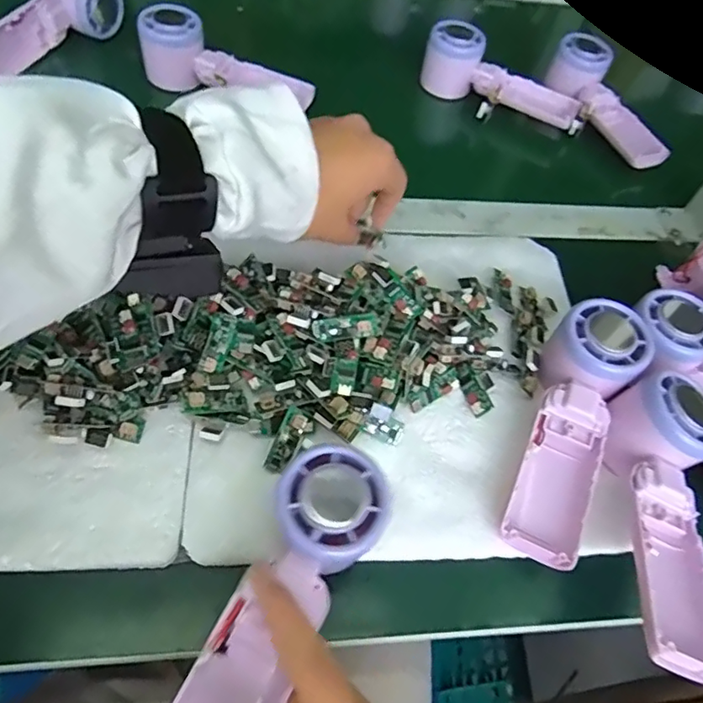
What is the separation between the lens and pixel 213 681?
0.795 ft

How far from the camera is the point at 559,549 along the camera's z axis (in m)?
0.303

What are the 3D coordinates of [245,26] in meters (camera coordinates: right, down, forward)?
(-0.163, -0.502, 0.851)

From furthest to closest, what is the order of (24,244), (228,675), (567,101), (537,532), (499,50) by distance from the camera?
(499,50)
(567,101)
(537,532)
(228,675)
(24,244)

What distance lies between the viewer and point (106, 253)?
0.763ft

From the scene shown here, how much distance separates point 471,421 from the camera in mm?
356

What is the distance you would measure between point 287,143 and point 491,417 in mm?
210

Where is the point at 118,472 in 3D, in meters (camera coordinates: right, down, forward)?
(-0.131, 0.068, 0.310)

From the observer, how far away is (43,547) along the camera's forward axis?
28.7 centimetres

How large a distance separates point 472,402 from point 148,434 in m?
0.201

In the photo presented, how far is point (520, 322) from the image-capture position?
1.304 feet

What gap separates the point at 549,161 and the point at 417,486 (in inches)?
16.10

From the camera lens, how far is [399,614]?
31.3cm

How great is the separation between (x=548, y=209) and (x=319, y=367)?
28.0cm

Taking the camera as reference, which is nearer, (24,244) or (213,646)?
(24,244)

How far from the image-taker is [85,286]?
0.236 metres

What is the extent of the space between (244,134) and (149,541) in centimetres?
21.4

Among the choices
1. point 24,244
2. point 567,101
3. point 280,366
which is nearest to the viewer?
point 24,244

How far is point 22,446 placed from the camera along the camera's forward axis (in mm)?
311

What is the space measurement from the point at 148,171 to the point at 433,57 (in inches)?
16.64

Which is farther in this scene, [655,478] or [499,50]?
[499,50]

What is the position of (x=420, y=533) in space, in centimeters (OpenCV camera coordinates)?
(4.0, 10.5, 31.8)
